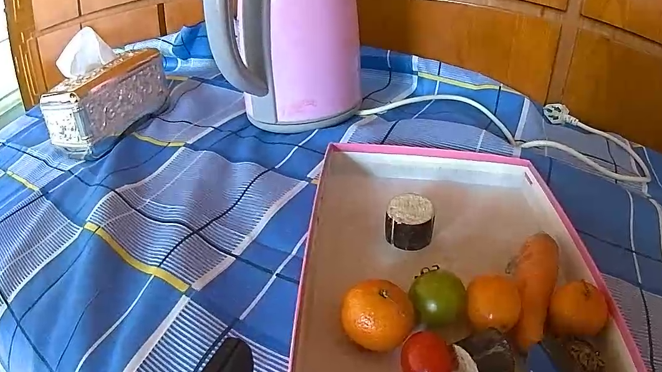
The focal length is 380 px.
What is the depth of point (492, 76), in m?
0.51
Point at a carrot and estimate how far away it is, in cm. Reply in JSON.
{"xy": [532, 268], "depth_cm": 23.5}
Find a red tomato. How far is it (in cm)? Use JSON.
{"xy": [428, 364], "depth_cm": 17.9}
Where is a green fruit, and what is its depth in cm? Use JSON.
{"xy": [439, 291], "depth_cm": 20.7}
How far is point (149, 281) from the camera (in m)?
0.22
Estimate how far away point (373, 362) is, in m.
0.20
